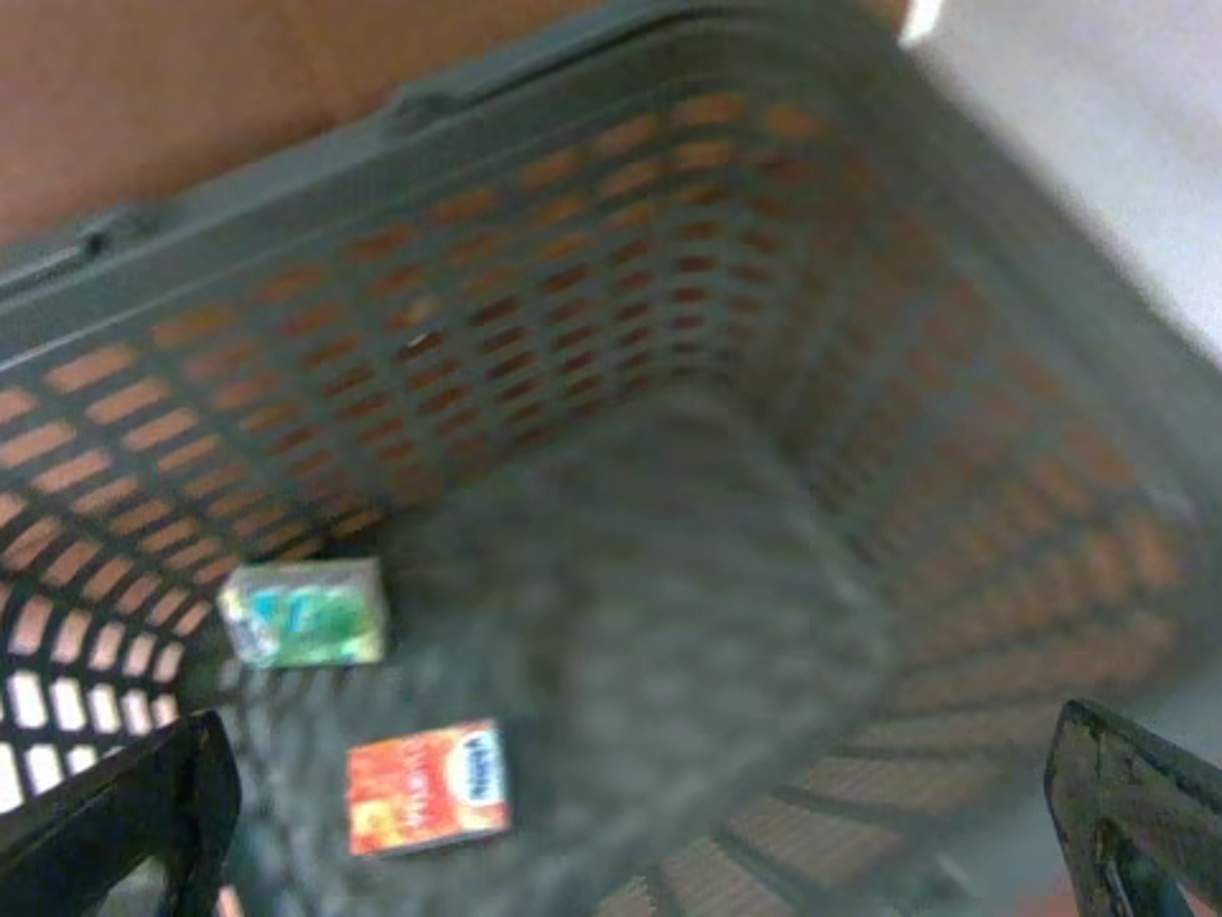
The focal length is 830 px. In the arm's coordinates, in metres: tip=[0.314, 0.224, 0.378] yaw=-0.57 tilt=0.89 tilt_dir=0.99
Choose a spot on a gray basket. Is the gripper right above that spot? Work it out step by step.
Gray basket: pixel (642, 340)
Going straight down, the gripper lands at: (632, 821)
Error right in the picture ~ 0.000 m
Error up in the picture ~ 0.246 m
Picture right, in the arm's axes = (cos(yaw), sin(yaw)) = (cos(-0.57), sin(-0.57)) = (0.842, -0.540)
Picture up, in the arm's axes = (-sin(yaw), cos(yaw)) = (0.540, 0.842)
Move = error right * picture right + error up * picture up = 0.000 * (0.842, -0.540) + 0.246 * (0.540, 0.842) = (0.133, 0.207) m
New position = tip + move = (0.314, 0.224) + (0.133, 0.207) = (0.447, 0.431) m
Distance to move = sqrt(0.133**2 + 0.207**2) = 0.246 m
Lined up (within 0.02 m)? 0.246 >= 0.02, so no
